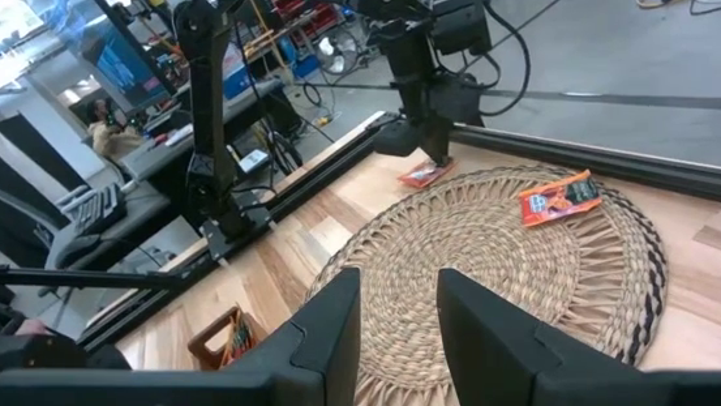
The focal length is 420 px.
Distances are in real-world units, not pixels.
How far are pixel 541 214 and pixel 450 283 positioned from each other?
1.250 feet

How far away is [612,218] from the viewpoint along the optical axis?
0.395 m

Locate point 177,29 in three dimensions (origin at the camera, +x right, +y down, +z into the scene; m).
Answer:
(-0.239, -0.227, 0.555)

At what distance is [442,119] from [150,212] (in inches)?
30.61

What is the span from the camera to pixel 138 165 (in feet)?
3.668

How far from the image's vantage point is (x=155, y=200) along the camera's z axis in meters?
1.078

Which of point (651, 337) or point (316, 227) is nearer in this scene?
point (651, 337)

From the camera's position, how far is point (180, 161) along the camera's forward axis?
1.040m

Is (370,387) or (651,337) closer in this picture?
(651,337)

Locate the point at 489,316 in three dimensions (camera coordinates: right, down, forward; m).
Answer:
(0.024, 0.021, 0.077)

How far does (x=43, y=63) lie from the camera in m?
4.143

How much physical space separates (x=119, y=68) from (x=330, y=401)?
4.975ft

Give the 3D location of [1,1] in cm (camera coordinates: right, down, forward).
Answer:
(-332.9, -186.3, 393.4)

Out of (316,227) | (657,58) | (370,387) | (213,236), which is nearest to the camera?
(370,387)

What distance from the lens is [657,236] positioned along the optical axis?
14.08 inches

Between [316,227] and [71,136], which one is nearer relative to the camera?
[316,227]

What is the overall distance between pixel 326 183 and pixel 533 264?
475 millimetres

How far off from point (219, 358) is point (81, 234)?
2.567ft

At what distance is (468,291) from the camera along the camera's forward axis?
0.296ft

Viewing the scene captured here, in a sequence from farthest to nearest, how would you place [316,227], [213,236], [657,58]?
[657,58] > [213,236] > [316,227]

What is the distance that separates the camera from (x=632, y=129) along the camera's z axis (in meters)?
2.046

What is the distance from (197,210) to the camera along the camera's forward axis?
73.2cm

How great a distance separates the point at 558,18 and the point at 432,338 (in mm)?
4083
